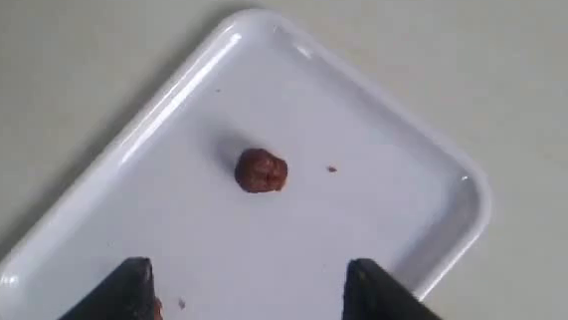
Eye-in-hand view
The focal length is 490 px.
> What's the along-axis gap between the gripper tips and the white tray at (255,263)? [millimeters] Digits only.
150
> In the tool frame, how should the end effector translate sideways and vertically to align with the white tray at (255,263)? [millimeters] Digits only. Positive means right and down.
(6, 90)
